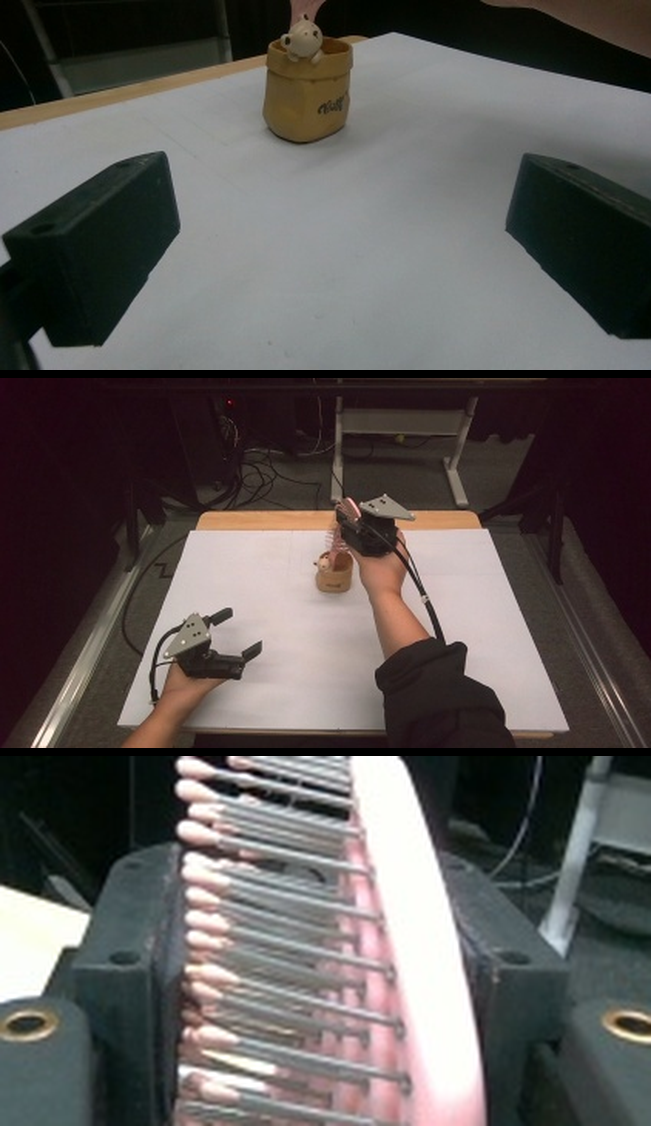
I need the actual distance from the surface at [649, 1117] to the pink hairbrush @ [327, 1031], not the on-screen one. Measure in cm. Approx. 3.8 centimetres
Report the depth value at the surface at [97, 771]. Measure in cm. Approx. 134.7 centimetres
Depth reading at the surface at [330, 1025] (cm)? Approx. 9.1 centimetres
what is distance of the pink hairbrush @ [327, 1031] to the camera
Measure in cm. Approx. 9.2 centimetres
